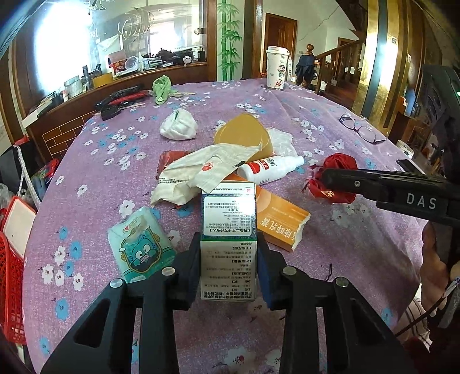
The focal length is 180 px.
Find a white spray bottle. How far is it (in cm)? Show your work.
Position in the image: (270, 170)
Edge pixels: (268, 157), (274, 181)
Span in the image = √((274 − 268)² + (181 − 157)²) = 25 px
Actual span ≈ 3.0 cm
Depth = focal length × actual span ÷ span in the image = 180 × 3.0 ÷ 25 = 21.6 cm
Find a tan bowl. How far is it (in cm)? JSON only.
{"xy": [241, 135], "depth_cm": 21.6}
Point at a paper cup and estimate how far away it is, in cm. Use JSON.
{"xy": [277, 69], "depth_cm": 53.8}
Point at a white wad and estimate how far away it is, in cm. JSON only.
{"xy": [178, 127], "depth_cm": 26.8}
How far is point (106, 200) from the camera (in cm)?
19.7
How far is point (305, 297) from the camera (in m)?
0.059
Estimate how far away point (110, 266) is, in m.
0.137
